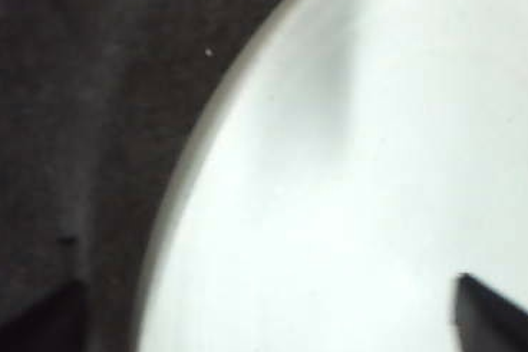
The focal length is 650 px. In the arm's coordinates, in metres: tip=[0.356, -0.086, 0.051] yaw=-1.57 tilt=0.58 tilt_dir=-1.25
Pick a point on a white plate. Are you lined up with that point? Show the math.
White plate: pixel (478, 95)
Spot straight below the gripper: (220, 257)
Offset right in the image: about 0.085 m
Offset up in the image: about 0.029 m
Image right, in the arm's axes = (cos(yaw), sin(yaw)) = (cos(-1.57), sin(-1.57)) = (0.001, -1.000)
Image up, in the arm's axes = (-sin(yaw), cos(yaw)) = (1.000, 0.001)
Move = offset right * image right + offset up * image up = 0.085 * (0.001, -1.000) + 0.029 * (1.000, 0.001) = (0.029, -0.085) m
Goal = tip + move = (0.356, -0.086) + (0.029, -0.085) = (0.385, -0.171) m
Distance to move = sqrt(0.029^2 + (-0.085)^2) = 0.090 m
Lined up (within 0.02 m)? 0.090 >= 0.02, so no
